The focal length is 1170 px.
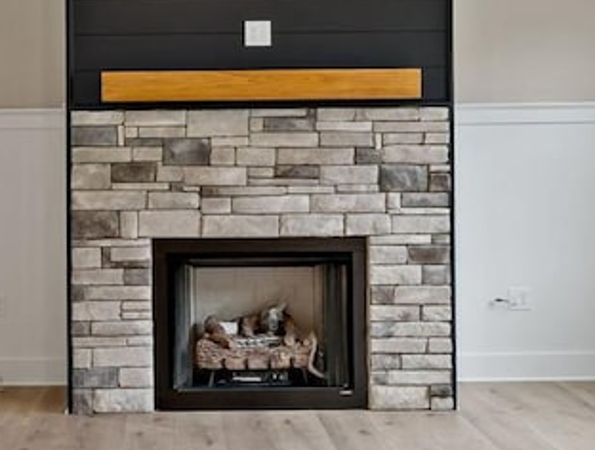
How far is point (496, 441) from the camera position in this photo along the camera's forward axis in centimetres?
488

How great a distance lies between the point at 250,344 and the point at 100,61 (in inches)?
59.7

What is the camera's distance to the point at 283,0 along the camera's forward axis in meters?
5.53

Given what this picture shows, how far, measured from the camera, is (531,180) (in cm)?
624

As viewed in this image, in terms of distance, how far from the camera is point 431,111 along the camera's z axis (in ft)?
18.1

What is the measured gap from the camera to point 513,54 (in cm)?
624

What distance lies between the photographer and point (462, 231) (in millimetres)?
6209

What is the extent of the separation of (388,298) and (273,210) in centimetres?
68

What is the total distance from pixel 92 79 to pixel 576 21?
2558 mm

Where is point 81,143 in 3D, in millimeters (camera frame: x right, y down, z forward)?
(-1011, -380, 5419)

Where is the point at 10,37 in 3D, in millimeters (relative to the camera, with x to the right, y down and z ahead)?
(-1498, -983, 6041)

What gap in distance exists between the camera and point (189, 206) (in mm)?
5461

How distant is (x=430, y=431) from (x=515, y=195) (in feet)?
5.47

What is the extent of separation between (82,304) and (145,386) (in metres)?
0.49

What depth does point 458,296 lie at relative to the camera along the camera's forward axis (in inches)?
245

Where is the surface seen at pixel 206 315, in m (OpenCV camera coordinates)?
(-0.44, 0.44, 5.69)

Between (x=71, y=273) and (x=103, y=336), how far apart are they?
33 centimetres

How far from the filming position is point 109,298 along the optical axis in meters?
5.44
